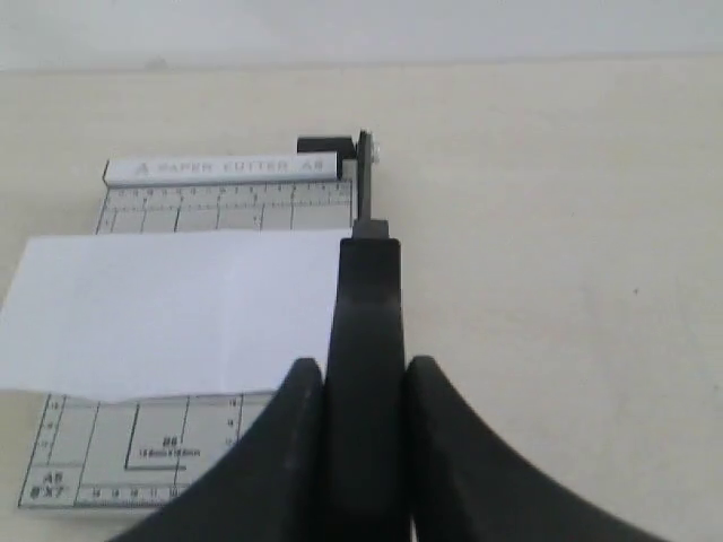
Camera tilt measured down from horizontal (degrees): 62
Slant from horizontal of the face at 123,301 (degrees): 1
